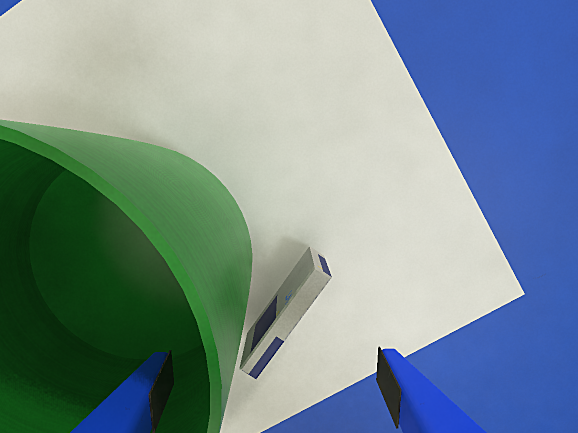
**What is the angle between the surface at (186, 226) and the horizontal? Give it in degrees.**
90 deg.

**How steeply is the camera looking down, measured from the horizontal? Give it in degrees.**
80 deg.

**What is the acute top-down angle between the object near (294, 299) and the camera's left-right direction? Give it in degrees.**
56 deg.

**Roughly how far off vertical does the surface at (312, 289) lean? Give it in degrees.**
89 deg.

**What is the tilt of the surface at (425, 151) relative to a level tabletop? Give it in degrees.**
0 deg.

